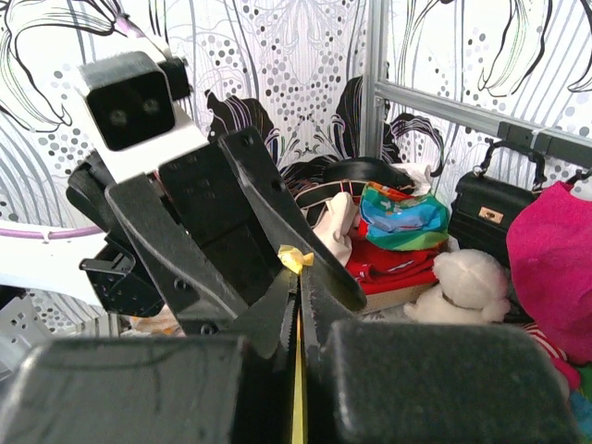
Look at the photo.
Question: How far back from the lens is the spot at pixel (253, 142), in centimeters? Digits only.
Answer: 19.3

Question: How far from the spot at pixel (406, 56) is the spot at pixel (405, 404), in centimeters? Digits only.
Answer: 88.0

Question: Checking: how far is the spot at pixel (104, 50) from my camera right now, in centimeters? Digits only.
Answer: 62.4

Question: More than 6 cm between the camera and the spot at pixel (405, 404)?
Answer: no

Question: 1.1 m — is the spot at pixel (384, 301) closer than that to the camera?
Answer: yes

